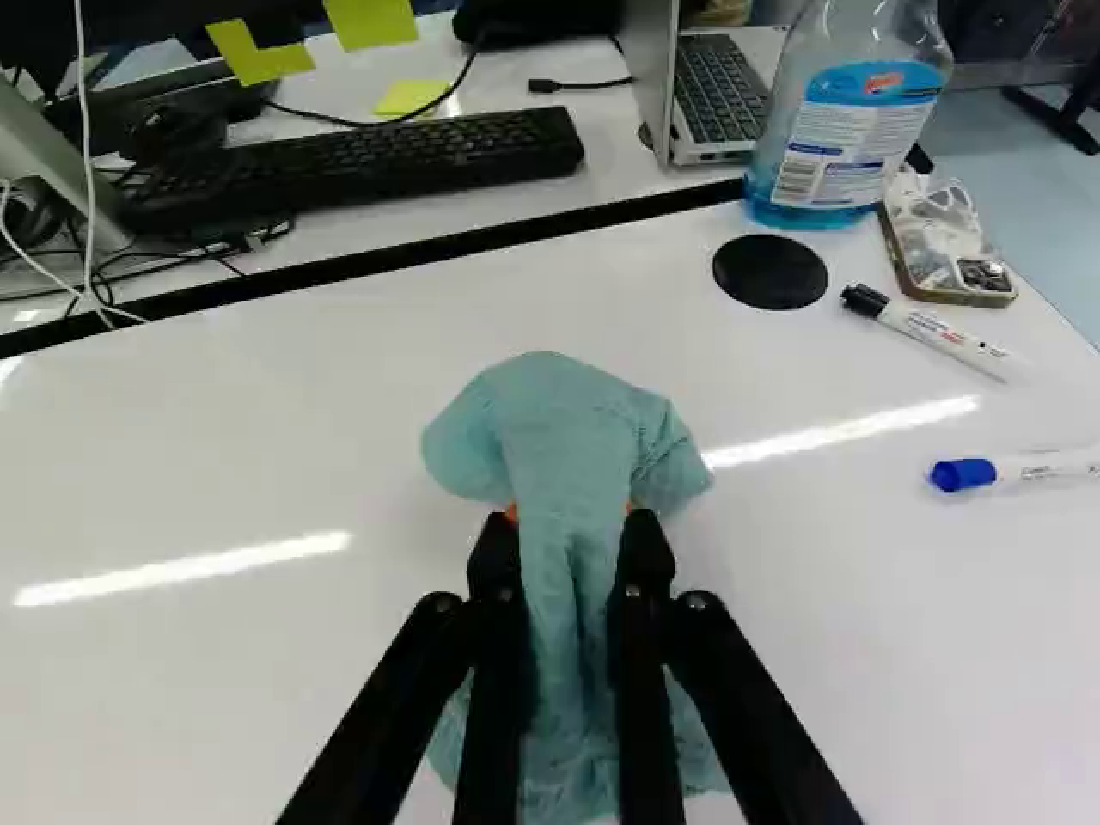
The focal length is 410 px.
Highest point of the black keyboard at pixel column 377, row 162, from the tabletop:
3.6 cm.
